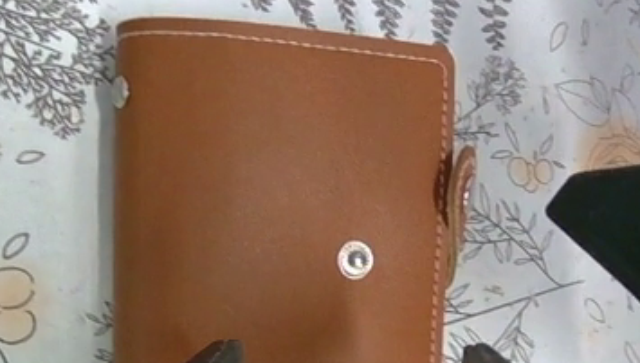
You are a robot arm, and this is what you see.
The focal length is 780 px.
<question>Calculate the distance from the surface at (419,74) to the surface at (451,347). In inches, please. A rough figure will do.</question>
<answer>Close to 3 inches.</answer>
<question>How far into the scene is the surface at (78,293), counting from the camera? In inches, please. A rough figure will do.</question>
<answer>It's 7 inches away.</answer>
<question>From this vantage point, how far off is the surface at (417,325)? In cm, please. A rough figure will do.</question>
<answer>Roughly 19 centimetres.</answer>
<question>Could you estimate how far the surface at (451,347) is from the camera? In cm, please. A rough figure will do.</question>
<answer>Depth: 22 centimetres.</answer>
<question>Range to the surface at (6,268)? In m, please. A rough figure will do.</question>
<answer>Maybe 0.17 metres.</answer>
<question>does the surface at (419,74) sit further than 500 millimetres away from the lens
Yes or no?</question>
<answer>no</answer>
